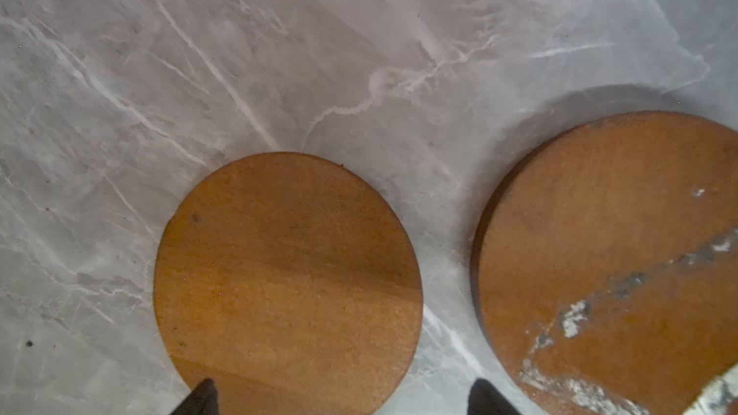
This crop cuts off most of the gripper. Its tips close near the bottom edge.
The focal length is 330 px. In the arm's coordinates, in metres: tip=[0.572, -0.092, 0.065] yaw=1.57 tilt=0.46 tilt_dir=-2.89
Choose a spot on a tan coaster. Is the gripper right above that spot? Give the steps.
Tan coaster: at (647, 247)
Spot straight below the gripper: (351, 350)
Offset right in the image ~ 0.103 m
Offset up in the image ~ 0.039 m
Image right, in the arm's axes = (cos(yaw), sin(yaw)) = (cos(1.57), sin(1.57)) = (0.001, 1.000)
Image up, in the arm's axes = (-sin(yaw), cos(yaw)) = (-1.000, 0.001)
Move = offset right * image right + offset up * image up = 0.103 * (0.001, 1.000) + 0.039 * (-1.000, 0.001) = (-0.039, 0.103) m
Goal = tip + move = (0.572, -0.092) + (-0.039, 0.103) = (0.533, 0.011) m
Length of the move = sqrt((-0.039)**2 + 0.103**2) = 0.110 m
Lined up (within 0.02 m)? 0.110 >= 0.02, so no
